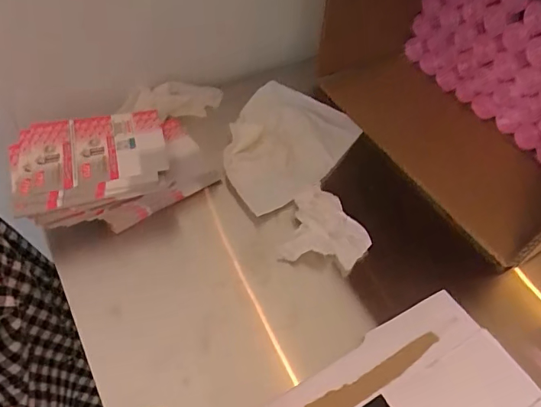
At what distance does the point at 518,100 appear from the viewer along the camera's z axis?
1.505 ft

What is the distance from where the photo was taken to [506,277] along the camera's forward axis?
38.8 cm

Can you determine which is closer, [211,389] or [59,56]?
[211,389]

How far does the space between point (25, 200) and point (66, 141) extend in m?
0.066

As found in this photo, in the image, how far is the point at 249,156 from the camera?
0.455 m

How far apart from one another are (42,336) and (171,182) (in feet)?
0.573

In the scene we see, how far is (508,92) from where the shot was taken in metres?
0.464

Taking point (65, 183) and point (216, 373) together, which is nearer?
point (216, 373)

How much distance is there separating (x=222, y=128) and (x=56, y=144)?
0.158m

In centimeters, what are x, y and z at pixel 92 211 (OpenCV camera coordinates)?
(-14.7, 0.7, 36.9)

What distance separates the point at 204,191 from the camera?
1.392 feet

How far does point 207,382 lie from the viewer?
12.51 inches

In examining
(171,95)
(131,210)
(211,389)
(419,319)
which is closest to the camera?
(211,389)

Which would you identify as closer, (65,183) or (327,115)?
(65,183)

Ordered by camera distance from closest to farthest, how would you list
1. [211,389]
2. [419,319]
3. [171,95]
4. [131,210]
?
[211,389]
[419,319]
[131,210]
[171,95]

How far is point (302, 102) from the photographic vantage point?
1.663ft

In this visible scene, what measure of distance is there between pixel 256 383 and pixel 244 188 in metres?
0.189

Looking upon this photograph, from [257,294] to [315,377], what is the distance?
80 millimetres

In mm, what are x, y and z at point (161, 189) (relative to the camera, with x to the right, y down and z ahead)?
(-93, -12, 384)

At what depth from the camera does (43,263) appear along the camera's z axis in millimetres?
430

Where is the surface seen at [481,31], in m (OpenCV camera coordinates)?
(0.220, -0.179, 0.466)

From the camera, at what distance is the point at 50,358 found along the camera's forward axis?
0.403 meters

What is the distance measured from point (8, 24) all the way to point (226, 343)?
12.31 inches
